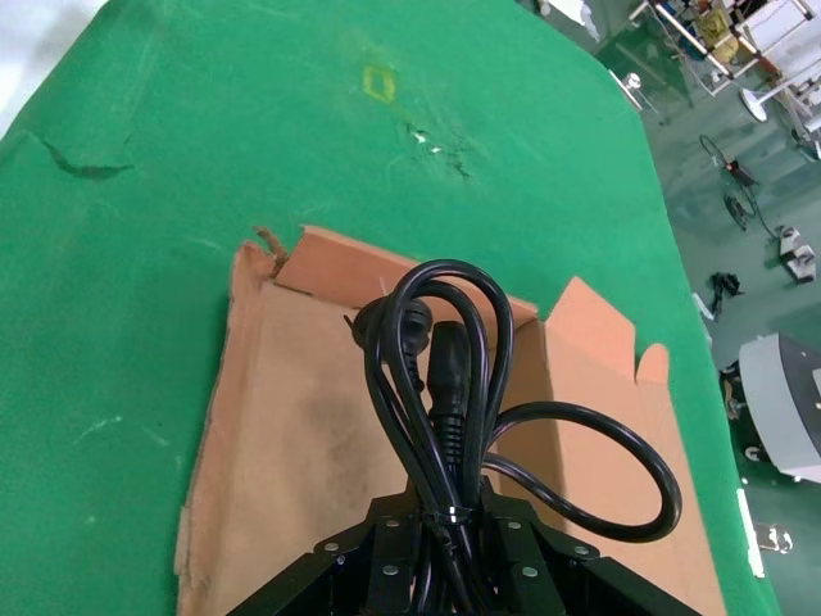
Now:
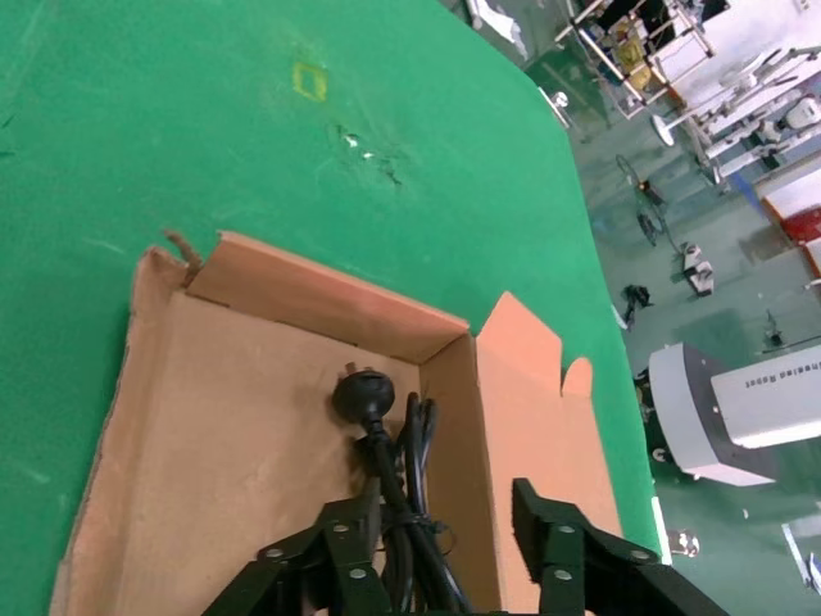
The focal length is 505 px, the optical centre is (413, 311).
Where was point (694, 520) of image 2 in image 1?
[796, 526]
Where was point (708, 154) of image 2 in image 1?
[808, 127]
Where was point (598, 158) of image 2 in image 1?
[679, 140]
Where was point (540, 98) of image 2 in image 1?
[612, 82]
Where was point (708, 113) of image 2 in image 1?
[808, 82]
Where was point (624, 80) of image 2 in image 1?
[707, 54]
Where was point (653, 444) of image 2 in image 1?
[745, 442]
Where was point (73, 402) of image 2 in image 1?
[184, 378]
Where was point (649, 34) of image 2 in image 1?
[736, 1]
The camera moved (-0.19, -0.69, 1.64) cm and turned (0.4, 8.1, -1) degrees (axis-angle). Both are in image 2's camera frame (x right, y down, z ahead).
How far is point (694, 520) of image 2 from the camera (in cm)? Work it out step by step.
In image 1: (796, 526)
Lens distortion: small
Without the rotation = (796, 526) rotated by (-0.4, -8.1, 1) degrees = (691, 517)
Parallax in x = 691 - 694 = -3 px, too small to triangulate
Estimated depth ≈ 216.8 cm
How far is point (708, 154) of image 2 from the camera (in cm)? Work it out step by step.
In image 1: (808, 127)
Lens distortion: small
Without the rotation = (808, 127) rotated by (-0.4, -8.1, 1) degrees = (706, 153)
Parallax in x = 706 - 708 = -2 px, too small to triangulate
Estimated depth ≈ 502.9 cm
